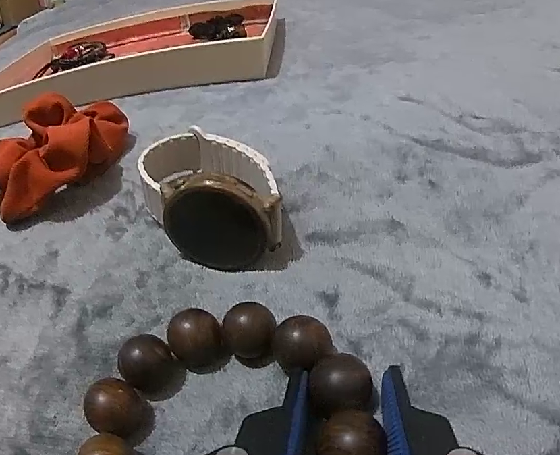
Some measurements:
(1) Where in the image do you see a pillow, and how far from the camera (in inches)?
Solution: I can't find the pillow in this picture.
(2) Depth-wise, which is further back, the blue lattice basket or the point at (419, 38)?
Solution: There isn't a blue lattice basket in this view.
(3) Give a pixel on the rust-orange fabric scrunchie, and its distance along the optical axis in inches.
Solution: (54, 152), 7.4 in
